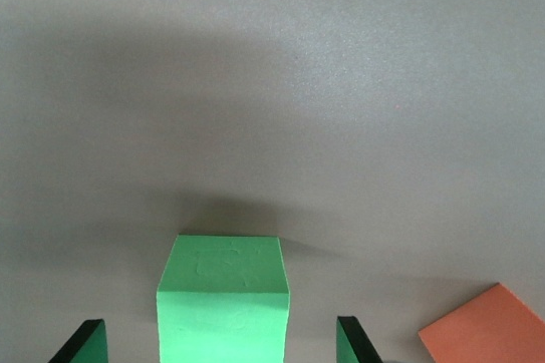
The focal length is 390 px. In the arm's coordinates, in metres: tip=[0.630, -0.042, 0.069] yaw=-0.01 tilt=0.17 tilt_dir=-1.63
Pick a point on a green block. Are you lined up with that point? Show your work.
Green block: at (223, 291)
Going straight down, the gripper lands at: (223, 303)
Error right in the image ≈ 0.000 m
Error up in the image ≈ 0.005 m
Image right, in the arm's axes = (cos(yaw), sin(yaw)) = (cos(-0.01), sin(-0.01)) = (1.000, -0.010)
Image up, in the arm's axes = (-sin(yaw), cos(yaw)) = (0.010, 1.000)
Move = error right · image right + error up · image up = 0.000 · (1.000, -0.010) + 0.005 · (0.010, 1.000) = (0.000, 0.005) m
Target = tip + move = (0.630, -0.042) + (0.000, 0.005) = (0.630, -0.037) m
Length of the move = √(0.000² + 0.005²) = 0.005 m
Lined up (within 0.02 m)? 0.005 < 0.02, so yes
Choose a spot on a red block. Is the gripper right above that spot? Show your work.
Red block: at (491, 341)
Going straight down, the gripper lands at: (223, 303)
Error right in the image ≈ 0.146 m
Error up in the image ≈ -0.044 m
Image right, in the arm's axes = (cos(yaw), sin(yaw)) = (cos(-0.01), sin(-0.01)) = (1.000, -0.010)
Image up, in the arm's axes = (-sin(yaw), cos(yaw)) = (0.010, 1.000)
Move = error right · image right + error up · image up = 0.146 · (1.000, -0.010) + (-0.044) · (0.010, 1.000) = (0.146, -0.045) m
Target = tip + move = (0.630, -0.042) + (0.146, -0.045) = (0.776, -0.087) m
Length of the move = √(0.146² + (-0.045)²) = 0.153 m
Lined up (within 0.02 m)? 0.153 ≥ 0.02, so no
